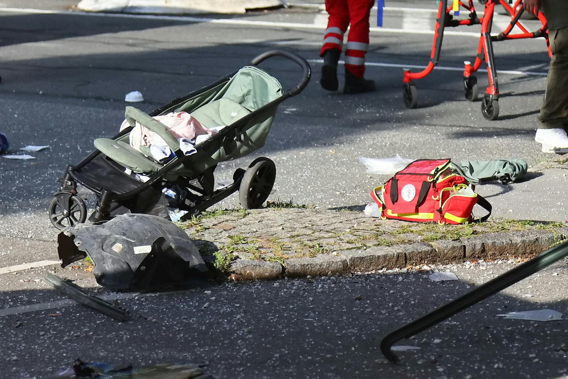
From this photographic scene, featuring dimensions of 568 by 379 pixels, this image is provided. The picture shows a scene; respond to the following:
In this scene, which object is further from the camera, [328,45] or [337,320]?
[328,45]

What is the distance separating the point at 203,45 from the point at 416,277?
17.4 metres

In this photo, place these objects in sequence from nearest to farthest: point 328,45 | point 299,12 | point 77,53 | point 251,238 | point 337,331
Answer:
point 337,331
point 251,238
point 328,45
point 77,53
point 299,12

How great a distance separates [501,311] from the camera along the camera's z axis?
7078mm

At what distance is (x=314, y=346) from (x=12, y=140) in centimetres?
815

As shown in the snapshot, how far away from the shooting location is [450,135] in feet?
49.0

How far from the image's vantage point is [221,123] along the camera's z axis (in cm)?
1010

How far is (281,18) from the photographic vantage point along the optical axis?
31.6m

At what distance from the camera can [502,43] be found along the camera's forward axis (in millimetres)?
25750

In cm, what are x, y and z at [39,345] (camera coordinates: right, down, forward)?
(-101, 65, 637)

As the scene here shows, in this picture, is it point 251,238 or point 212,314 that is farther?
point 251,238

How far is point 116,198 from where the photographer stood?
343 inches

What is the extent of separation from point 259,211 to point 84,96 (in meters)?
8.62

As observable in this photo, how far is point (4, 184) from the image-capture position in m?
11.5

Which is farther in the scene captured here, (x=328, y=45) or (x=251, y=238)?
(x=328, y=45)

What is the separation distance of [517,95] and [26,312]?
40.2 ft

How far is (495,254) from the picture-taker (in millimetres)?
8492

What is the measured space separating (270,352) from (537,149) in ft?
26.2

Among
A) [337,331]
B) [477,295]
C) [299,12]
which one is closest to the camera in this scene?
[477,295]

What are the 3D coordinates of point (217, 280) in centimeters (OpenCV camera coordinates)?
(-34, 46, 781)

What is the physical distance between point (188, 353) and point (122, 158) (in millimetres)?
2858

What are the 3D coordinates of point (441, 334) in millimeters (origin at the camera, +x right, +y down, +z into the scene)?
(675, 618, 6594)

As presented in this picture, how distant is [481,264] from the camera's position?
8375 mm
